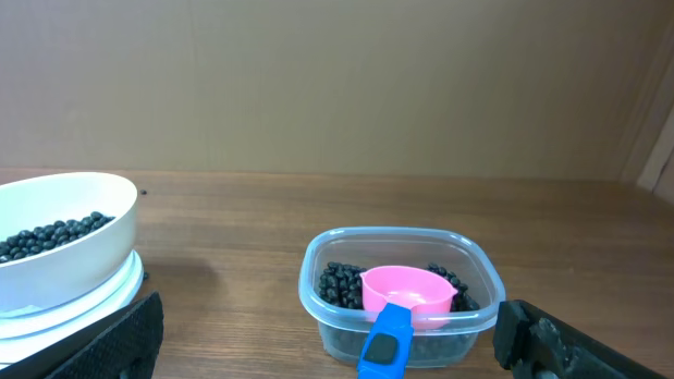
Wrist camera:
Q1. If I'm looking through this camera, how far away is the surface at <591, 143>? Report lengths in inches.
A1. 23.9in.

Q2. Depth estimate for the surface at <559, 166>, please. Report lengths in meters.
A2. 0.627m.

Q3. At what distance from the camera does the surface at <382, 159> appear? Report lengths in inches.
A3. 24.8in.

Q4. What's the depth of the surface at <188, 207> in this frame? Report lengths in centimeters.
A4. 52.4cm.

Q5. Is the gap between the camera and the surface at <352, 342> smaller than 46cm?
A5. Yes.

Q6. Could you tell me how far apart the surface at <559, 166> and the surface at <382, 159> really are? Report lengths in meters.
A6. 0.315m.

